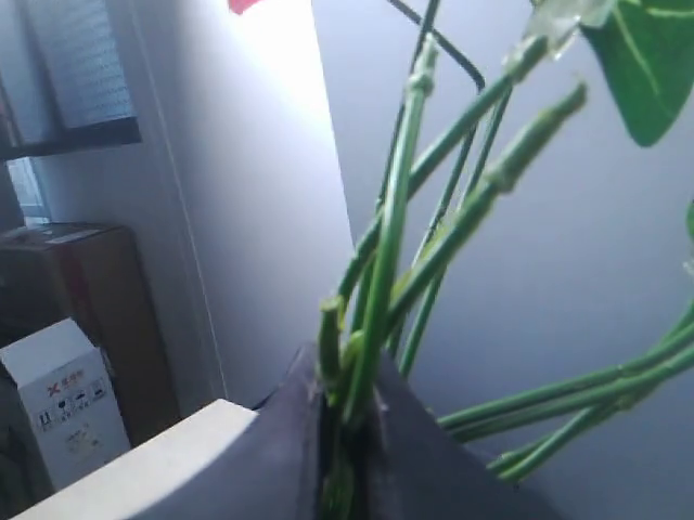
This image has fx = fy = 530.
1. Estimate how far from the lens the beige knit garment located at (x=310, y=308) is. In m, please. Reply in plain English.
I can't see the beige knit garment here.
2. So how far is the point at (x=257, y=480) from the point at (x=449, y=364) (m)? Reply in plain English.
Roughly 0.84 meters in a straight line.
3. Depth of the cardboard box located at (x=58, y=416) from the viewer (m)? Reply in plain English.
The depth is 1.44 meters.
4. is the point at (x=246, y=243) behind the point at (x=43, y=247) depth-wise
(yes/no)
no
